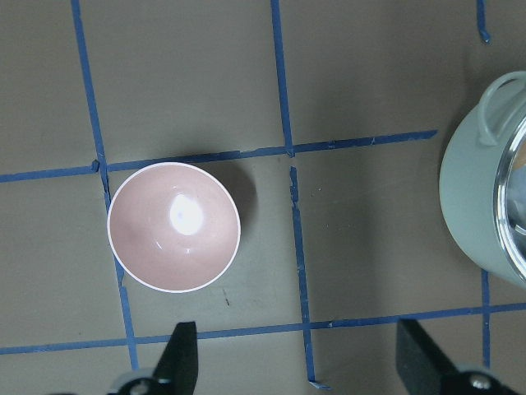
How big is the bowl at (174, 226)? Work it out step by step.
Physical span ≈ 15.0 cm
Edges: (113, 197), (234, 257)
Span in the image = √((234 - 113)² + (257 - 197)²) = 135 px
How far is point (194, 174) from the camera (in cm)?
44.3
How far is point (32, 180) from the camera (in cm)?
48.9
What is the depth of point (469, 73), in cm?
46.0
